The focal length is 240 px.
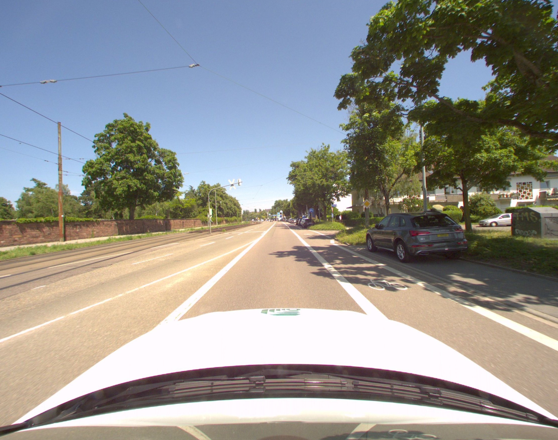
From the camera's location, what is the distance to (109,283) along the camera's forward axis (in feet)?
21.1

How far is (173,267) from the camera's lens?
828 centimetres

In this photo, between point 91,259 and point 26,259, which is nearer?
point 91,259

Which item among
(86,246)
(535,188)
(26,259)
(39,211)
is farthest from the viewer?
(39,211)

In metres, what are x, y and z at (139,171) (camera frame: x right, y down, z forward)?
(-17.90, -6.21, 30.96)

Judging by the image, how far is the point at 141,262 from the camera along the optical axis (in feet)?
32.4

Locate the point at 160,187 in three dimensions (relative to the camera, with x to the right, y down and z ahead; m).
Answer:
(-17.67, -4.80, 35.98)

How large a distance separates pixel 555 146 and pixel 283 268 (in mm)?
7355

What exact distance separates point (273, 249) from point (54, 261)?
10.1 metres

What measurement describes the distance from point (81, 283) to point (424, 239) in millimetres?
9947

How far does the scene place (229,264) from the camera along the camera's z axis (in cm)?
840

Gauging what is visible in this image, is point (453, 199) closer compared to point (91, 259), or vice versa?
point (91, 259)

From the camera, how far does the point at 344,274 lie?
21.4 ft

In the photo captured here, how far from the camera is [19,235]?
18993 millimetres

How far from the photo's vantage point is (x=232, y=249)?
12816 mm

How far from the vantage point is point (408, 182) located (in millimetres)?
29347

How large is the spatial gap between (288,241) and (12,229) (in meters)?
21.1

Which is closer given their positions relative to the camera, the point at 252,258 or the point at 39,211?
the point at 252,258

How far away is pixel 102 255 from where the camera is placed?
1289 cm

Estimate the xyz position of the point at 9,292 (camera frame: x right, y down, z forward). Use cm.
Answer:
(-665, 176, 596)

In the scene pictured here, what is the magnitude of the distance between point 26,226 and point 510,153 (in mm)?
34782

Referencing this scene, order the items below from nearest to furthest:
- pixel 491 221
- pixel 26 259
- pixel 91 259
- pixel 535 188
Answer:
1. pixel 91 259
2. pixel 26 259
3. pixel 491 221
4. pixel 535 188

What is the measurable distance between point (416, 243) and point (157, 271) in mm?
8263
